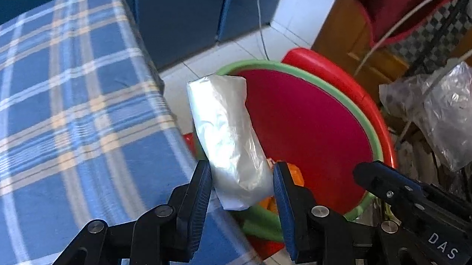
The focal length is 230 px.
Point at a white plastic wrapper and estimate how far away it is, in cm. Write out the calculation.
Position in the image: (242, 174)
Edges: (212, 75), (249, 206)
Apparent span = √((249 − 212)² + (206 − 75)²) = 136 px
Actual span ≈ 7.2 cm
Depth = focal length × actual span / apparent span = 230 × 7.2 / 136 = 12.2 cm
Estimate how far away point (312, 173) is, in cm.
41.3
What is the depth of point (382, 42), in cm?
71.5
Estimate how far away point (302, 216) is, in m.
0.076
